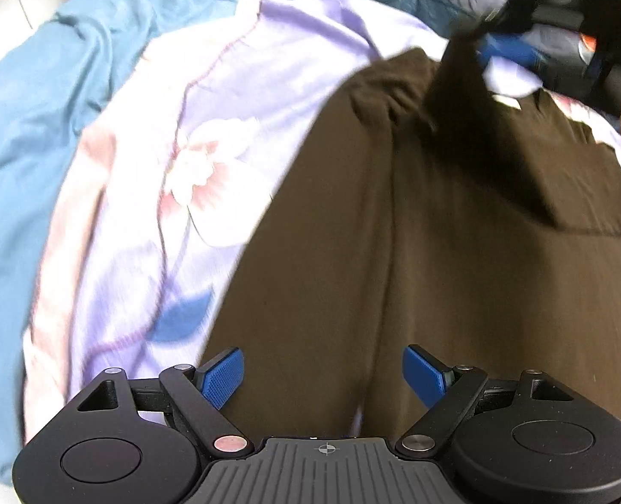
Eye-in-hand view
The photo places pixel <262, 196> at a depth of 24.4 centimeters.
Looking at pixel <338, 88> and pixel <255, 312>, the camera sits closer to pixel <255, 312>.
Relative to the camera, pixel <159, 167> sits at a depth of 22.5 centimeters.
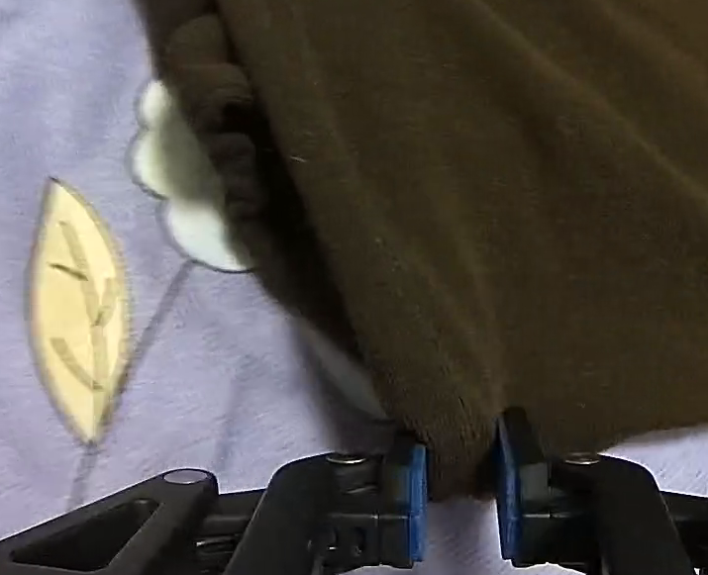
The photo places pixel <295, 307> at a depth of 16.7 centimeters.
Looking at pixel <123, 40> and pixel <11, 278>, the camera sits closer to pixel <11, 278>.
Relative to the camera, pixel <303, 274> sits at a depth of 16.8 centimeters.
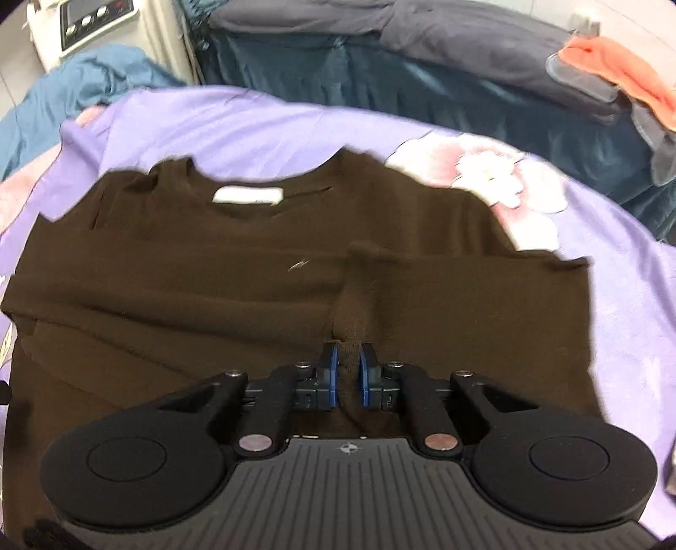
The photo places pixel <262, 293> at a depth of 18.0 centimeters.
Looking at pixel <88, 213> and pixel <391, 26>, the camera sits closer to pixel <88, 213>.
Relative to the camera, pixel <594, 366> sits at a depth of 15.7 centimeters.
